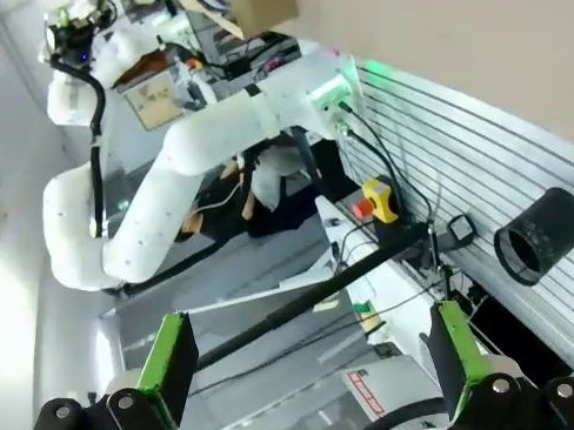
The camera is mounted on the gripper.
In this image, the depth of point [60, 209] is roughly 32.4in.
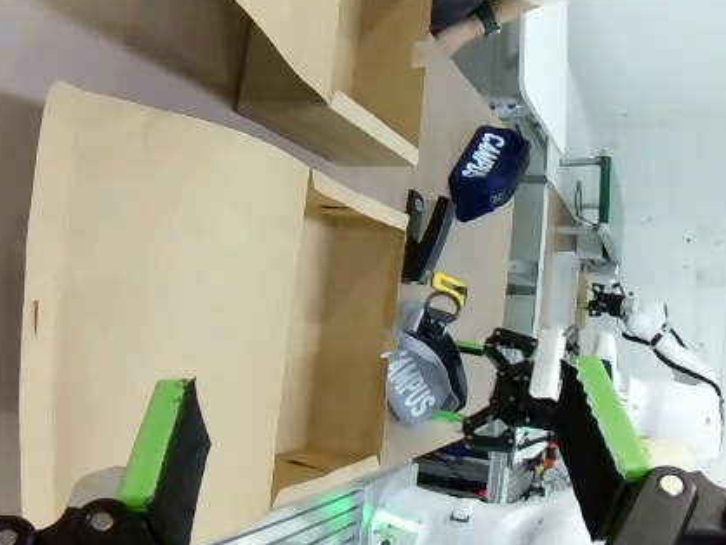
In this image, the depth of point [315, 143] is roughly 21.7in.
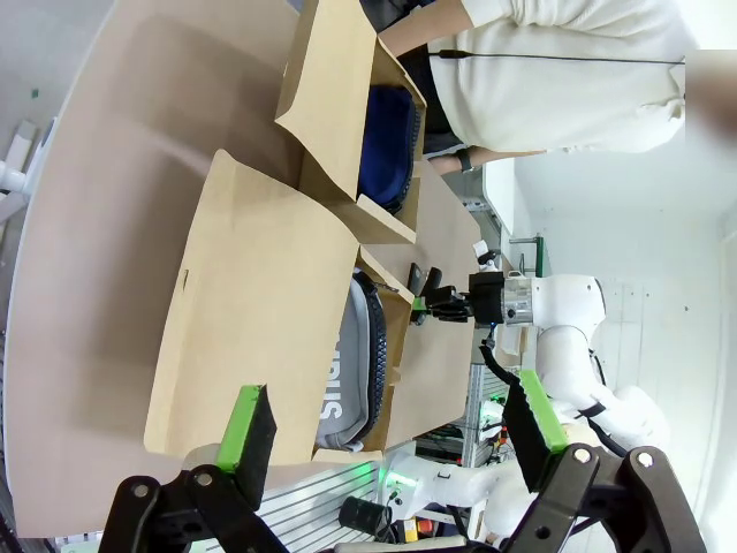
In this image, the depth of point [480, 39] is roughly 29.1in.
